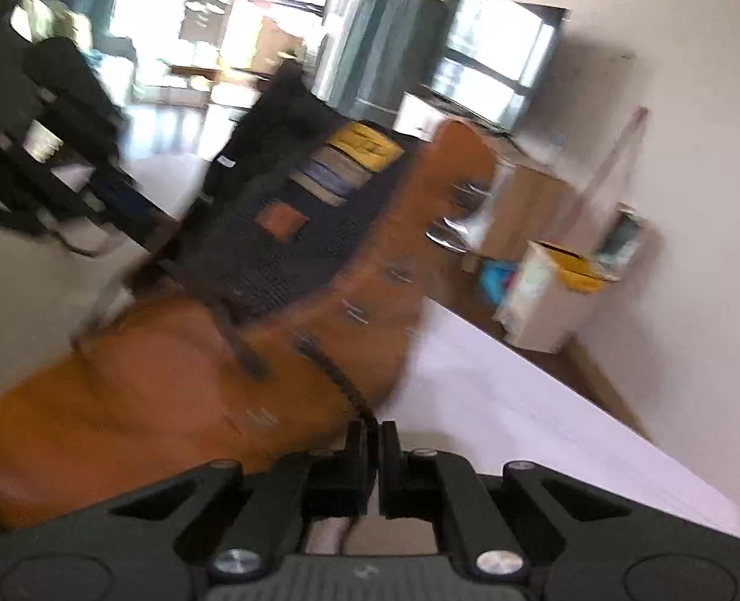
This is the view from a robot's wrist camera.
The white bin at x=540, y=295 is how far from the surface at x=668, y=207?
0.62 metres
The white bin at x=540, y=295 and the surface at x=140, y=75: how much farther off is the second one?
1.41 metres
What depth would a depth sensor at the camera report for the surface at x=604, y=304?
1.64 metres
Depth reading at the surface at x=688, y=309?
1.27 metres
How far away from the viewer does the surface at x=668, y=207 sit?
1.37 metres
